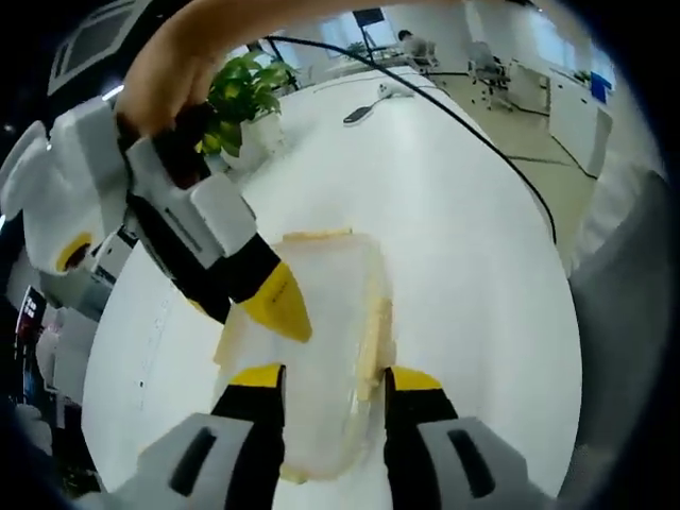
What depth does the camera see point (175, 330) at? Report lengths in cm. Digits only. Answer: 28
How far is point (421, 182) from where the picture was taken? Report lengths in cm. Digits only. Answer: 28
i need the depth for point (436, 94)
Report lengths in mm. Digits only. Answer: 506
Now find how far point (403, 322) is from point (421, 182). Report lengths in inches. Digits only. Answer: 8
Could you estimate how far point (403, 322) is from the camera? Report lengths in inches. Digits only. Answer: 7
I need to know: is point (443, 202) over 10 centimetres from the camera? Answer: Yep
